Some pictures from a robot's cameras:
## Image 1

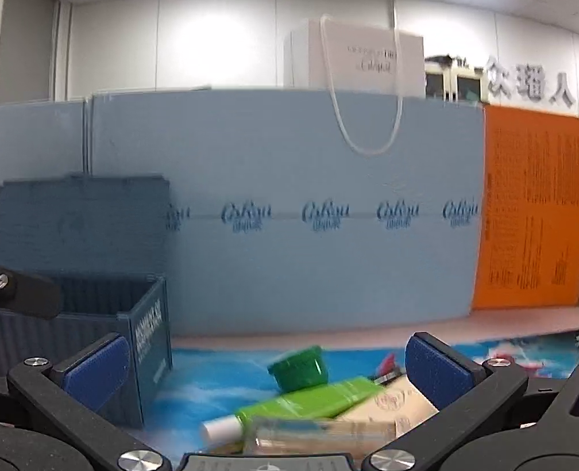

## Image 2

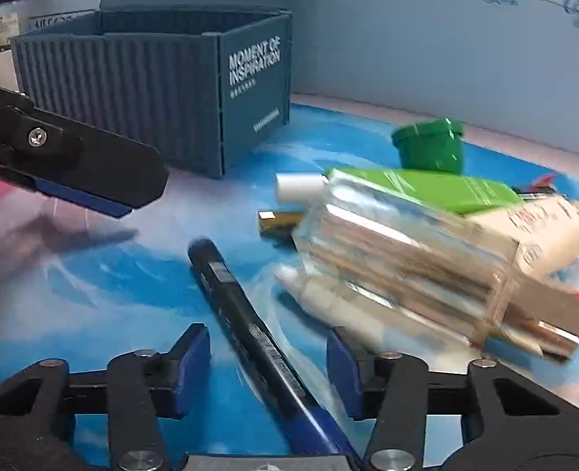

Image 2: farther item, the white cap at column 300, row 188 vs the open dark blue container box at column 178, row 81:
the open dark blue container box
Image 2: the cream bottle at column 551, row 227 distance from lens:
19.0 centimetres
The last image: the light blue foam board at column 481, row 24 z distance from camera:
31.5 centimetres
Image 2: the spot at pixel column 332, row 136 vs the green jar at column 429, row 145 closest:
the green jar at column 429, row 145
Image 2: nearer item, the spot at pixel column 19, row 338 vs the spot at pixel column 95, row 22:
the spot at pixel column 19, row 338
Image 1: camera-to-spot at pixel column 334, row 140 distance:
45.4 centimetres
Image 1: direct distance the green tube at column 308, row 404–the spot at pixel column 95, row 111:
35.5 centimetres
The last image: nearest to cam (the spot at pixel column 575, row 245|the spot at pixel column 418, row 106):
the spot at pixel column 575, row 245
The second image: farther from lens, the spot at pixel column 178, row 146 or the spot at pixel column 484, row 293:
the spot at pixel column 178, row 146
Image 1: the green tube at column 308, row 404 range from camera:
29.3 centimetres
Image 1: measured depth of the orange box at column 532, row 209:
53.1 centimetres
